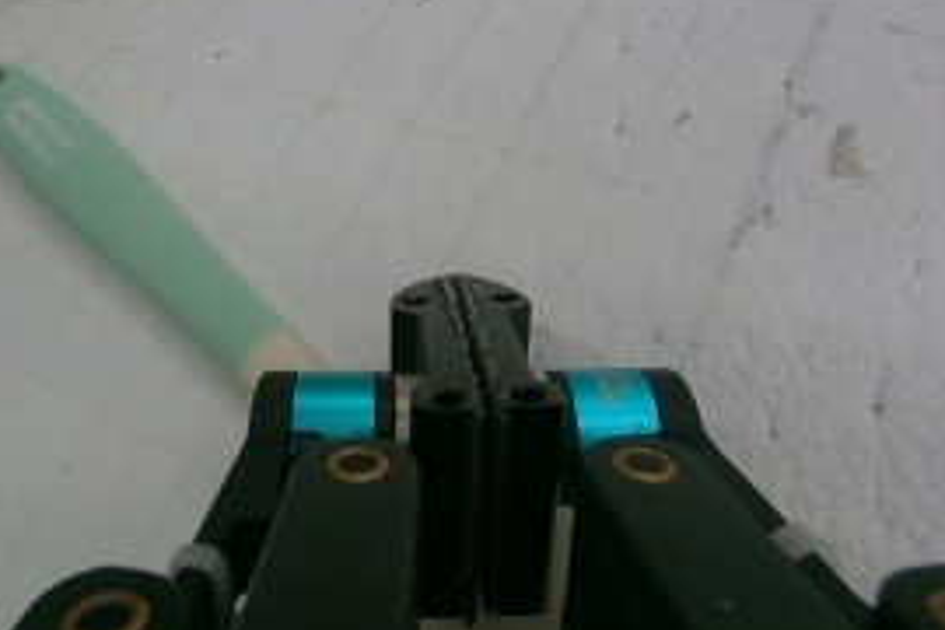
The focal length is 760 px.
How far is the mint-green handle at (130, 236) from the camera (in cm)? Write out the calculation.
Real size ≈ 1.7 cm
Opposite edges: (109, 258), (171, 196)
Size in pixels = √((171 - 109)² + (258 - 196)²) = 88 px
Distance from the camera = focal length × real size / size in pixels = 760 × 1.7 / 88 = 14.7 cm
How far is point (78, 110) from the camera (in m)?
0.164
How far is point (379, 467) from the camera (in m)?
0.070
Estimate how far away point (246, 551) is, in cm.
7.4
